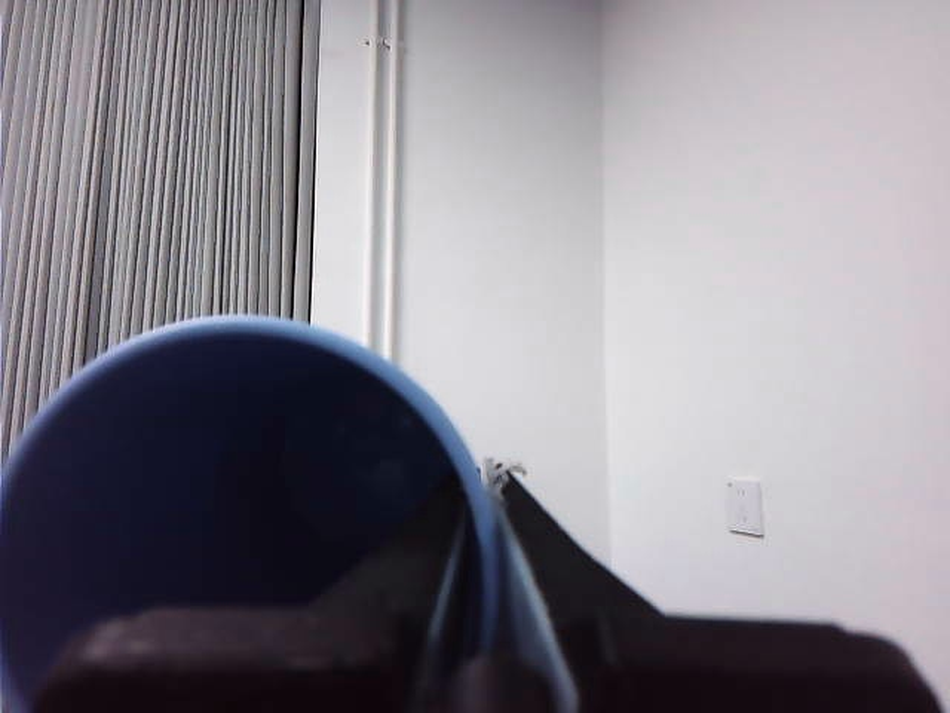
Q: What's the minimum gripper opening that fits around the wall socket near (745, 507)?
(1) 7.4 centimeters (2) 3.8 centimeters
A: (1)
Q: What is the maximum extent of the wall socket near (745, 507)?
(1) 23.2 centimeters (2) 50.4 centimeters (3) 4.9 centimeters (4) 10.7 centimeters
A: (4)
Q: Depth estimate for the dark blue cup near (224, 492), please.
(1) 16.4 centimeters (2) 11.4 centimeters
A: (1)
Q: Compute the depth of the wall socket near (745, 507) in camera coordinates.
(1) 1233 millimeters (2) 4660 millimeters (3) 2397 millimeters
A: (1)
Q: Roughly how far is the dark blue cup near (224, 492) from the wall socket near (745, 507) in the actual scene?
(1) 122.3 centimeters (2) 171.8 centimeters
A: (1)
